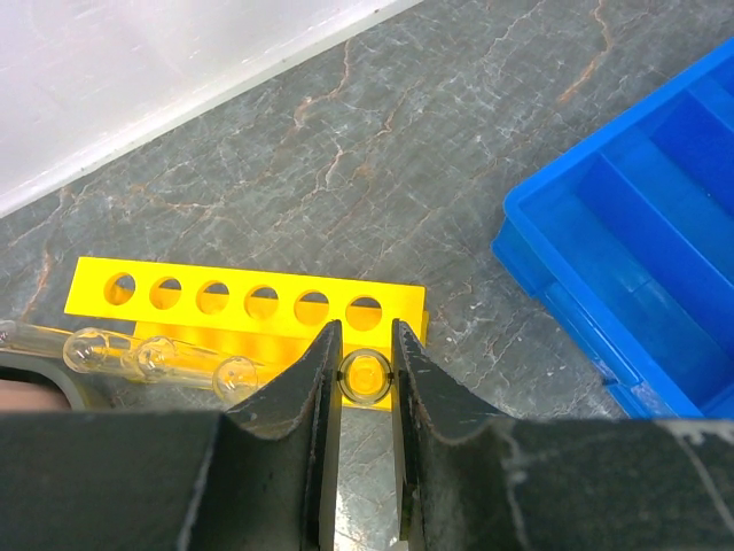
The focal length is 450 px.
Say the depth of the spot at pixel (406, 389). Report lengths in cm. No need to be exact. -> 9
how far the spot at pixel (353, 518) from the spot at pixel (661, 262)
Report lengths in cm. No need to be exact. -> 29
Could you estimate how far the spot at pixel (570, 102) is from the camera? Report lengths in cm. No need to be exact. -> 40
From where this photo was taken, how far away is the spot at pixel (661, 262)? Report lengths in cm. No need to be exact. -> 32
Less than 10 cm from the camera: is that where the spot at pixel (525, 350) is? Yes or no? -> No.
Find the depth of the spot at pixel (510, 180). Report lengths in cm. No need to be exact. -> 38
